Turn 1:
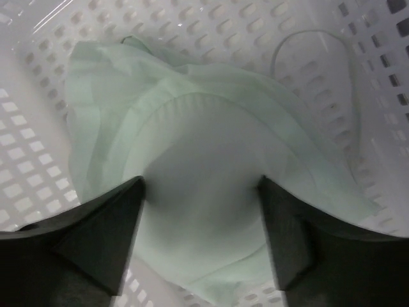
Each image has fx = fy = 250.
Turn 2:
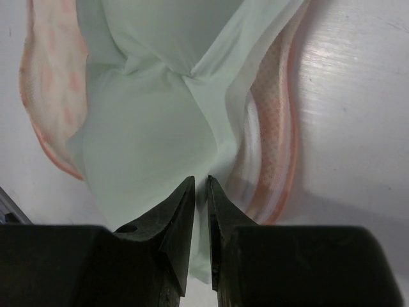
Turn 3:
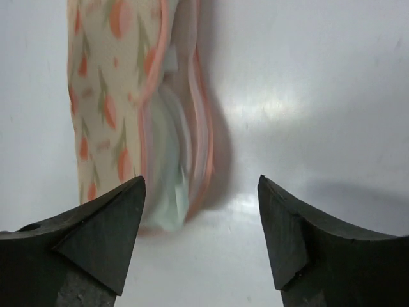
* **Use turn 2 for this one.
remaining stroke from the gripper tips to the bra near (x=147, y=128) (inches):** 2
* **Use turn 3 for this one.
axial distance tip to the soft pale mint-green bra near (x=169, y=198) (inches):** 1
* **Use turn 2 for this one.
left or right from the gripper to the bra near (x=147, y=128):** left
